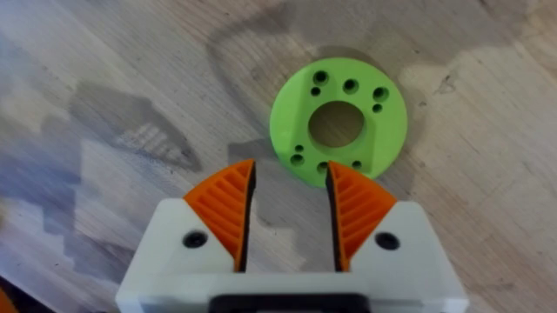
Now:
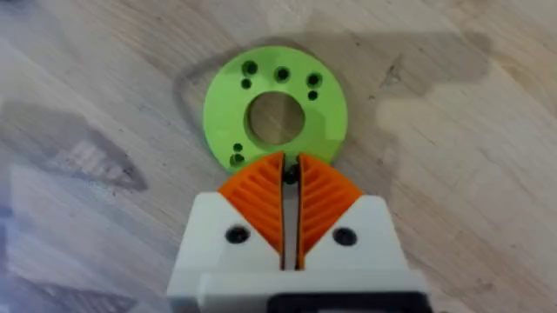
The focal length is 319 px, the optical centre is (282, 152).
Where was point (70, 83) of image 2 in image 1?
[139, 68]
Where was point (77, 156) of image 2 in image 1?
[141, 135]
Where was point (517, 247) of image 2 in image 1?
[543, 254]
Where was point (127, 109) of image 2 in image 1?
[190, 97]
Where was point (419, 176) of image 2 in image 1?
[458, 181]
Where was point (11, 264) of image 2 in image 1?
[77, 224]
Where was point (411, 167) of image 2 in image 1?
[451, 172]
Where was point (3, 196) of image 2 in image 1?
[74, 165]
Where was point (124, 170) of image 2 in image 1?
[182, 152]
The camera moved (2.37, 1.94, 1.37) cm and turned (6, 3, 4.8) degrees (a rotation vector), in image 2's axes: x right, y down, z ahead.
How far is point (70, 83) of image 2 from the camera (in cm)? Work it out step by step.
Same point in image 1: (139, 68)
Lens distortion: small
Without the rotation = (139, 68) rotated by (-6, -3, -4.8) degrees = (116, 114)
Disparity in x = 116 − 70 = 46 px
Pixels from centre = 116 − 282 = -166 px
Depth = (focal length × move right − pixels from centre × move ahead) ÷ disparity = (319 × 2.37 − (-166) × 1.37) ÷ 46 = (756.03 − (-227.42)) ÷ 46 = 983.45 ÷ 46 = 21.4 cm
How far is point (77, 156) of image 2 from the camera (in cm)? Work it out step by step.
Same point in image 1: (141, 135)
Lens distortion: small
Without the rotation = (141, 135) rotated by (-6, -3, -4.8) degrees = (121, 181)
Disparity in x = 121 − 77 = 44 px
Pixels from centre = 121 − 282 = -161 px
Depth = (focal length × move right − pixels from centre × move ahead) ÷ disparity = (319 × 2.37 − (-161) × 1.37) ÷ 44 = (756.03 − (-220.57)) ÷ 44 = 976.6 ÷ 44 = 22.2 cm
